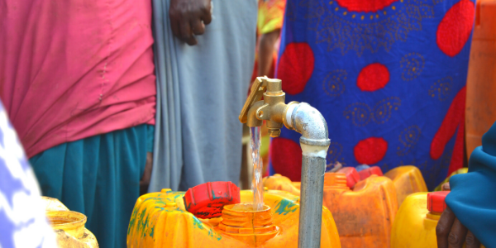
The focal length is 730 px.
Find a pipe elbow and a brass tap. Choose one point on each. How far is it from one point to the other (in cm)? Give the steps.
Pipe elbow: at (309, 125), depth ≈ 83.7 cm
Brass tap: at (266, 106), depth ≈ 88.3 cm
Difference across the image ≈ 5.4 cm
Depth difference = 88.3 − 83.7 = 4.6 cm
Total distance = √(difference across the image² + depth difference²) = √(5.4² + 4.6²) = 7.1 cm
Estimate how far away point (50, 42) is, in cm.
117.4
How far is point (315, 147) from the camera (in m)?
0.83
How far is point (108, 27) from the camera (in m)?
1.20
